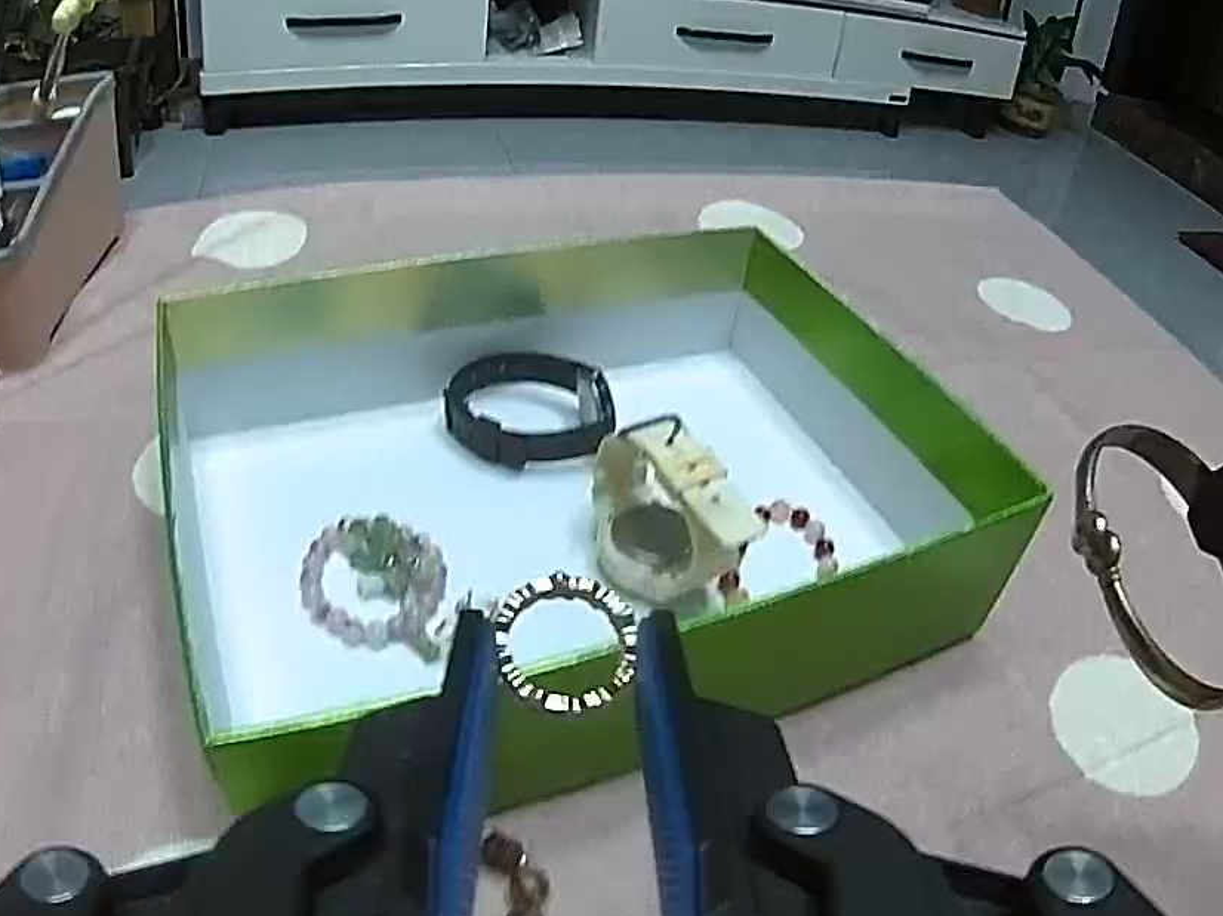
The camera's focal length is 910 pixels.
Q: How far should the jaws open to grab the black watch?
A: 7.1 cm
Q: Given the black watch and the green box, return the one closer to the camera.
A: the green box
